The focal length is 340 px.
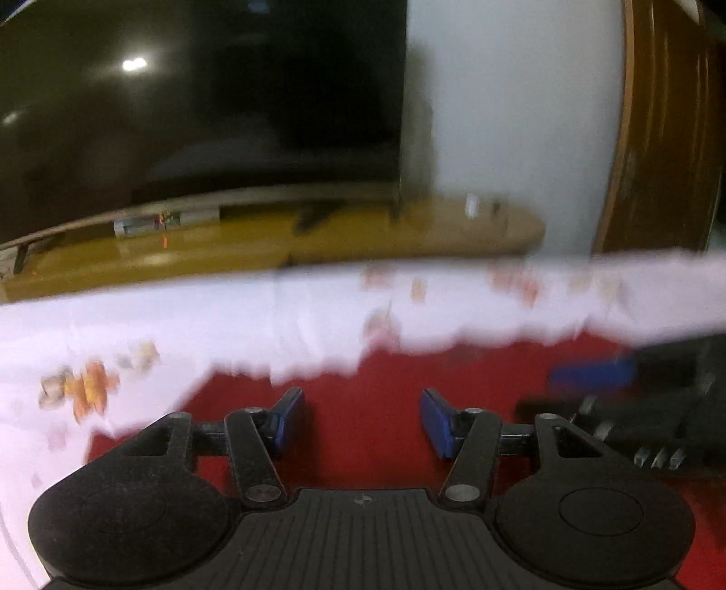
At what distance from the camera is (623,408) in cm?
10.4

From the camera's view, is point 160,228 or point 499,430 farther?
point 160,228

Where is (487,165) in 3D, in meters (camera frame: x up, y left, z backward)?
(0.481, -0.386, -0.957)

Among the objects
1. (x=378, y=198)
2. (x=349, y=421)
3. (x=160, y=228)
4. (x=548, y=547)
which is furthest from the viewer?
(x=378, y=198)

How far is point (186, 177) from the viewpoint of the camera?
56.8 cm

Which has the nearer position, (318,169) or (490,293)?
(490,293)

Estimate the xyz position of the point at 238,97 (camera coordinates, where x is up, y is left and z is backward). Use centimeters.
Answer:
(41.1, 24.1, -50.5)

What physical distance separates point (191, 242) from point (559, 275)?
2.015 feet

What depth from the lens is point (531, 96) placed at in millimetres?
840

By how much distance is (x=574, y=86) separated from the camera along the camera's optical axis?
2.695ft

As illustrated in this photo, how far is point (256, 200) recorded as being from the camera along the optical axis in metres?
0.64

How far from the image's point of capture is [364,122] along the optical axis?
23.36 inches

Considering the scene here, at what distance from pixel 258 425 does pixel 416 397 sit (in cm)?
9.3

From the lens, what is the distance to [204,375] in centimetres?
18.8

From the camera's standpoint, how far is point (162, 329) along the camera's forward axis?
0.728 ft

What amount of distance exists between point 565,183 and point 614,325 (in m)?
1.06

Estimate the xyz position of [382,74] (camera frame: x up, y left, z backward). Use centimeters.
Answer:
(47.2, -3.0, -53.9)

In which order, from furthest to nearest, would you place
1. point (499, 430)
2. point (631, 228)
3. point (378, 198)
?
1. point (631, 228)
2. point (378, 198)
3. point (499, 430)

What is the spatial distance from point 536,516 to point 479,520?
0.036 ft

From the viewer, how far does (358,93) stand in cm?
55.4

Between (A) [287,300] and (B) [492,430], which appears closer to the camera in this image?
(B) [492,430]

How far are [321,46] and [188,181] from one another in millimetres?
372

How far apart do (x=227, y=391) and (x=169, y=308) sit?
4.69 inches
